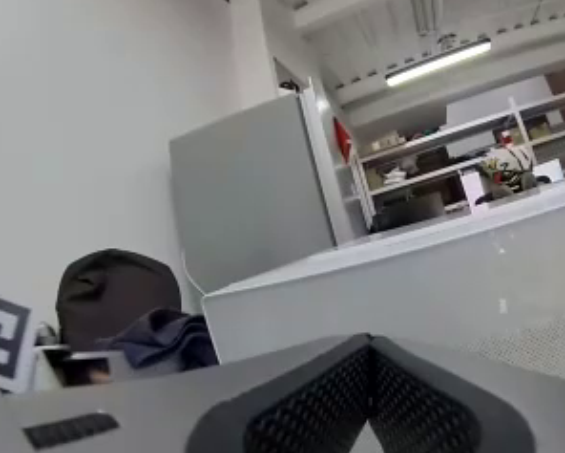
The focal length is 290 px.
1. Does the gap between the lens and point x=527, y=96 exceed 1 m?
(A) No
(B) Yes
(B)
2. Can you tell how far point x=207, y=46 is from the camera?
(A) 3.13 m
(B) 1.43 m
(B)
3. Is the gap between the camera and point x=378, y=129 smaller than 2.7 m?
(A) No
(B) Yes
(A)
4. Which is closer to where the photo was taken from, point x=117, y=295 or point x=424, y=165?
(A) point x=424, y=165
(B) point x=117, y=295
(B)
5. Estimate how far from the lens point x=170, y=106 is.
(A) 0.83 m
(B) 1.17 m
(B)
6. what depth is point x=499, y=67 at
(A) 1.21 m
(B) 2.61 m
(B)
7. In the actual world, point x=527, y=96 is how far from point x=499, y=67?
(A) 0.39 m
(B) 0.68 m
(B)
